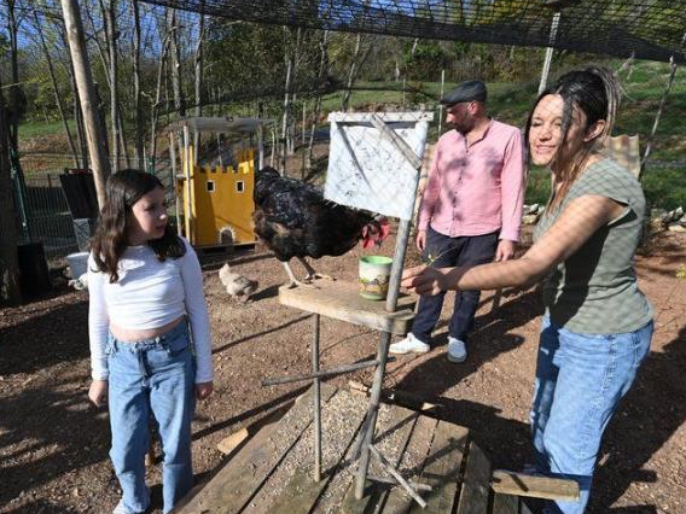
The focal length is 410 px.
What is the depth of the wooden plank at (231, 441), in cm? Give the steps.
Edge pixels: (219, 452), (247, 428)
Physical span ≈ 25.3 cm
Apparent span = √((247 − 219)² + (452 − 428)²) = 37 px
Distance = focal length × physical span ÷ apparent span = 410 × 25.3 ÷ 37 = 280.4 cm
